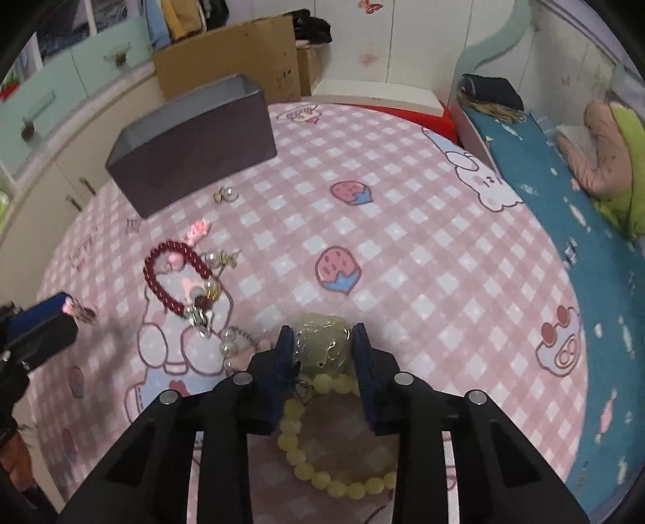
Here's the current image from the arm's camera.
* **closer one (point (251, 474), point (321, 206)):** point (251, 474)
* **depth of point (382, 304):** 13.8 centimeters
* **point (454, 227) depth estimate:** 16.2 centimeters
